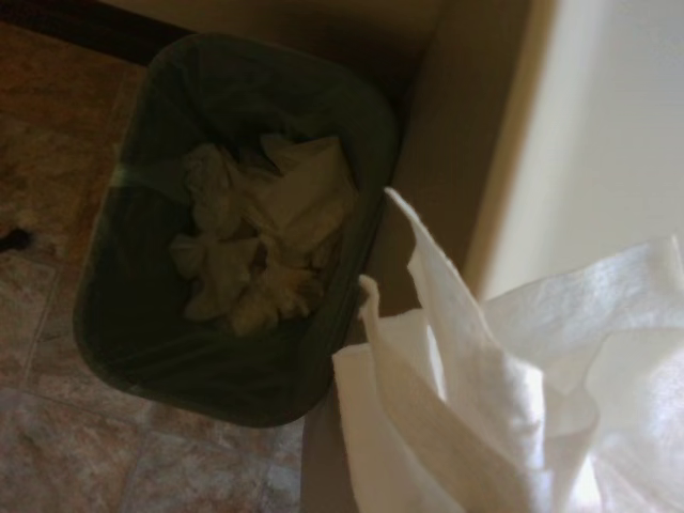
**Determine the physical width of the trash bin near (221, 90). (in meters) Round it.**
0.26 m.

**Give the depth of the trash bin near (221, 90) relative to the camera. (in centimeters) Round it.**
70 cm.

